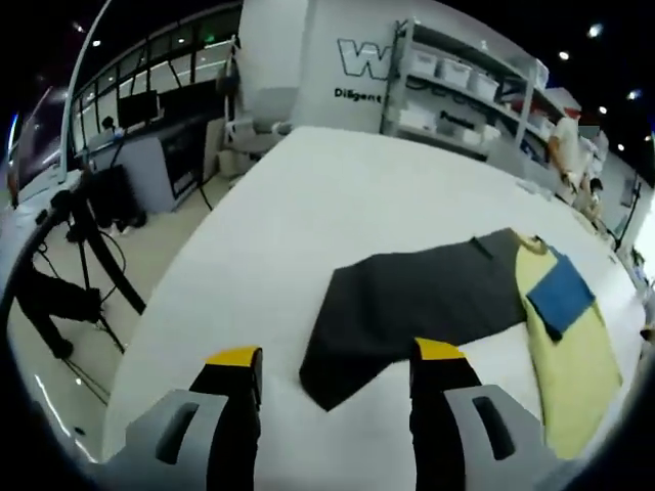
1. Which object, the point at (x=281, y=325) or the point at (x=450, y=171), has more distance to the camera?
point at (x=450, y=171)
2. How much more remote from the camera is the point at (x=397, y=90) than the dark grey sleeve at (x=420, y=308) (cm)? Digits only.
130.2
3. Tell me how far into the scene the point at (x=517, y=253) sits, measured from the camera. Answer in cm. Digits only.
27.0
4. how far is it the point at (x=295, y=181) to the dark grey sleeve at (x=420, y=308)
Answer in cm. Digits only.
29.6
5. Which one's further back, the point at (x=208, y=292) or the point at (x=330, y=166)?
point at (x=330, y=166)
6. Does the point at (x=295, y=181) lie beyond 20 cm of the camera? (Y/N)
Y
